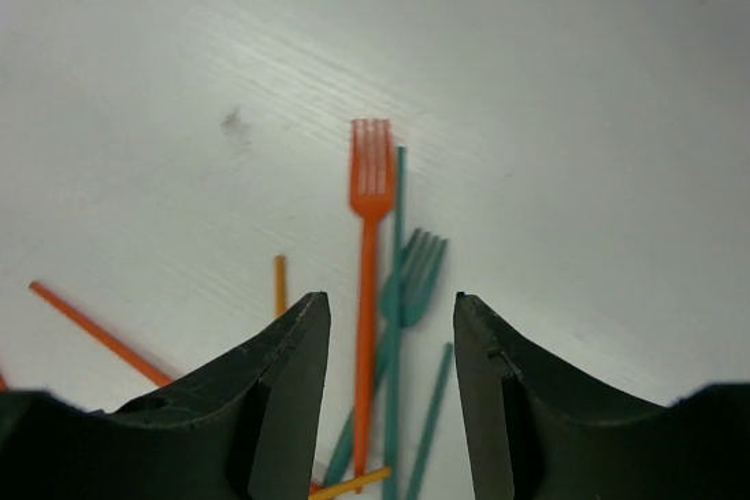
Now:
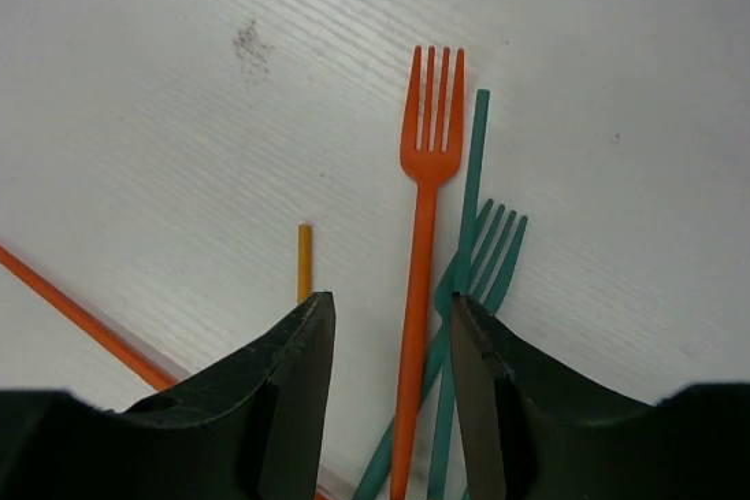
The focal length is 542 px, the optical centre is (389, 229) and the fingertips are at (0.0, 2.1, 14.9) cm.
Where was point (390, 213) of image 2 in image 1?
[342, 244]
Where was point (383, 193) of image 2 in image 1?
[337, 229]
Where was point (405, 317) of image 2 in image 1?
[358, 323]
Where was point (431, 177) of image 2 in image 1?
[372, 214]
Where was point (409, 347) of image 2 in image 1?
[362, 348]
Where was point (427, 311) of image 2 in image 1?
[374, 318]
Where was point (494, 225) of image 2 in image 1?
[421, 247]
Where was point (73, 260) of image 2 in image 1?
[100, 294]
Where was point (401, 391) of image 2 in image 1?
[358, 385]
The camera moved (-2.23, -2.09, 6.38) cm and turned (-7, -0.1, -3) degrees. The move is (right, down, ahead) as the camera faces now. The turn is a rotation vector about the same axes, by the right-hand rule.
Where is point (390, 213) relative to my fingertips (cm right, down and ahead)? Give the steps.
Same point in image 1: (342, 244)
Lens distortion: small
With the camera's turn undone = (342, 244) rotated by (7, 0.1, 3) degrees = (344, 175)
Shift in x = 344 − 390 = -46 px
Pixels from centre = 344 − 389 = -45 px
Depth = (focal length × move right − pixels from centre × move ahead) ÷ shift = (542 × (-2.23) − (-45) × 6.38) ÷ (-46) = (-1208.66 − (-287.1)) ÷ (-46) = -921.56 ÷ (-46) = 20.0 cm
Right of the camera = (x − centre x) × depth ÷ focal length = (390 − 389) × 20.0 ÷ 542 = 0.0 cm
Down from the camera = (y − centre y) × depth ÷ focal length = (213 − 229) × 20.0 ÷ 542 = -0.6 cm
From the fingertips = (right, down, depth) − fingertips = (0.0, -0.6, 20.0) − (0.0, 2.1, 14.9) = (0.0, -2.7, 5.1) cm
Is that point where the fingertips would close? no
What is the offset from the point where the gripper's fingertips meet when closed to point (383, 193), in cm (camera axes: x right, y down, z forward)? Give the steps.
Same point in image 1: (337, 229)
Lens distortion: small
With the camera's turn undone = (337, 229) rotated by (7, 0.1, 3) degrees = (339, 160)
Shift in x = 339 − 383 = -44 px
Pixels from centre = 339 − 389 = -50 px
Depth = (focal length × move right − pixels from centre × move ahead) ÷ shift = (542 × (-2.23) − (-50) × 6.38) ÷ (-44) = (-1208.66 − (-319)) ÷ (-44) = -889.66 ÷ (-44) = 20.2 cm
Right of the camera = (x − centre x) × depth ÷ focal length = (383 − 389) × 20.2 ÷ 542 = -0.2 cm
Down from the camera = (y − centre y) × depth ÷ focal length = (193 − 229) × 20.2 ÷ 542 = -1.3 cm
From the fingertips = (right, down, depth) − fingertips = (-0.2, -1.3, 20.2) − (0.0, 2.1, 14.9) = (-0.2, -3.4, 5.3) cm
Is that point where the fingertips would close? no
